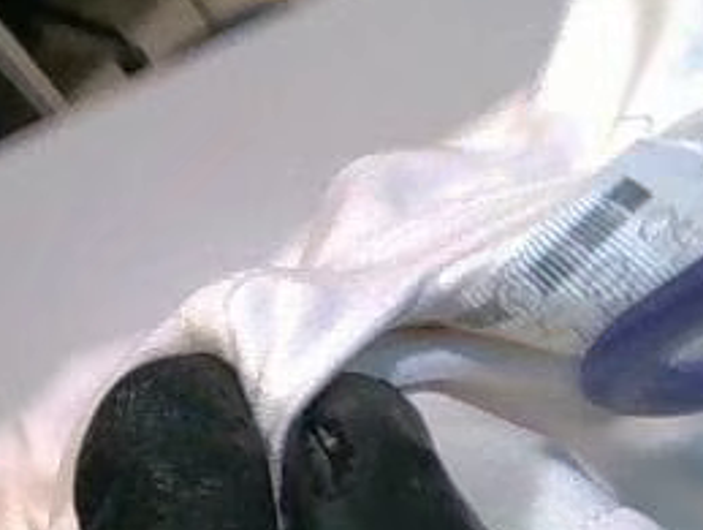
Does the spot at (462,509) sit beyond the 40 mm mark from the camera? Yes.
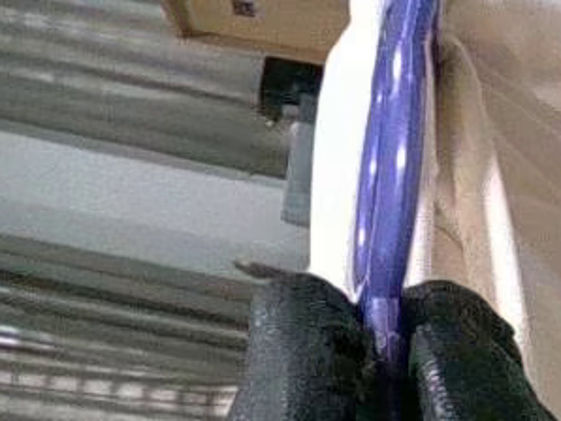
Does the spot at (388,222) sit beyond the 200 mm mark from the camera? No.
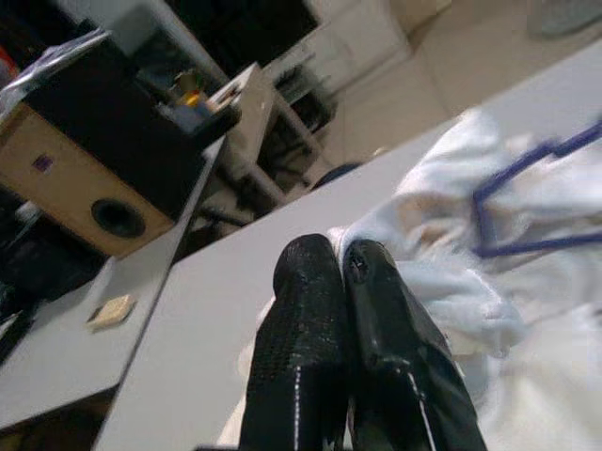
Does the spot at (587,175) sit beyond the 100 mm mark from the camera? Yes.
